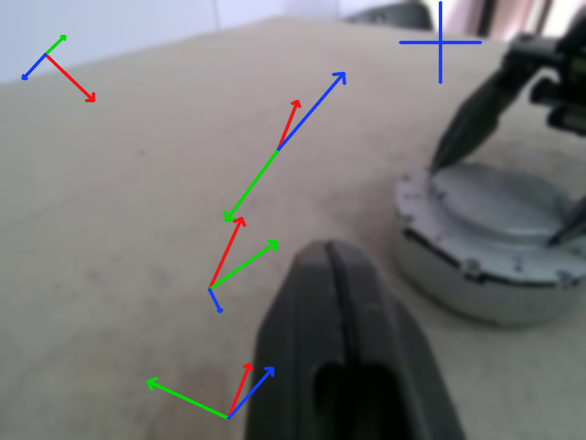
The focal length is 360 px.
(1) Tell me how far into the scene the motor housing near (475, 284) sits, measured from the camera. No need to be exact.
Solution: 6 inches.
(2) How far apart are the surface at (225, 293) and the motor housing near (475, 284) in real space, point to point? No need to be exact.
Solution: 5 inches.
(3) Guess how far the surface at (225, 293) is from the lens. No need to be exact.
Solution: 7 inches.
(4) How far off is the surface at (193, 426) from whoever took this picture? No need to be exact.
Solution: 5 inches.
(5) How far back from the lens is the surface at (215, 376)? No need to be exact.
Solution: 6 inches.
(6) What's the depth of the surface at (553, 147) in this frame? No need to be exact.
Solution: 11 inches.
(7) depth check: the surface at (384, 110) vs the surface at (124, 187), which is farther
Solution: The surface at (384, 110).
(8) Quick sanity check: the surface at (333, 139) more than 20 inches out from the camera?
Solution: No.
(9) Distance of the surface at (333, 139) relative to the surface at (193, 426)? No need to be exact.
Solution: 10 inches.
